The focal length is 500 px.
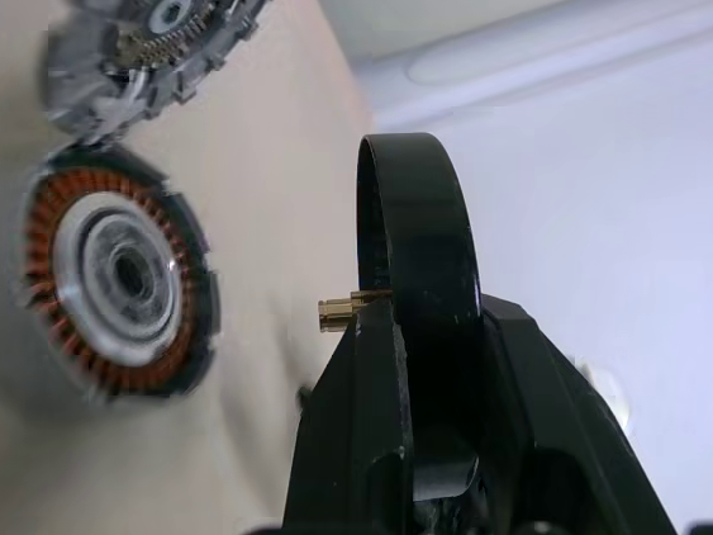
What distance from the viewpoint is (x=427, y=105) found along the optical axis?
1.041 metres

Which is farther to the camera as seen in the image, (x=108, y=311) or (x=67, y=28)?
(x=108, y=311)

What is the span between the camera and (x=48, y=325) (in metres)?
0.132

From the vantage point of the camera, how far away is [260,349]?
0.985ft

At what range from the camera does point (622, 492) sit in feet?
0.195

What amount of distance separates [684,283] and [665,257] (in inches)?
2.02

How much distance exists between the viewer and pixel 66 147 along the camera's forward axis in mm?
149

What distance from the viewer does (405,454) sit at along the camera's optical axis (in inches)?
2.44

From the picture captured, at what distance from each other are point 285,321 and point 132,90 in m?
0.213

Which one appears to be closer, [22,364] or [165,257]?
[22,364]

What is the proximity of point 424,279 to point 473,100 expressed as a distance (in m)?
1.027

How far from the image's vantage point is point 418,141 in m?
0.109

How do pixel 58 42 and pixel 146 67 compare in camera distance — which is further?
pixel 146 67

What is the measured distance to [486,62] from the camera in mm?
1018

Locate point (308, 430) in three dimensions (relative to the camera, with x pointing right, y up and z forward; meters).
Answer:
(-0.006, -0.022, 0.067)

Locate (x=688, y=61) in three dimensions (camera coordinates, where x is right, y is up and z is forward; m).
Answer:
(0.603, 0.375, 0.875)

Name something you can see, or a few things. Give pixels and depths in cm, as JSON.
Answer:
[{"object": "small brass pin", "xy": [338, 312], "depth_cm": 11.0}]

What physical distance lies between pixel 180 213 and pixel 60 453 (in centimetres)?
9.4
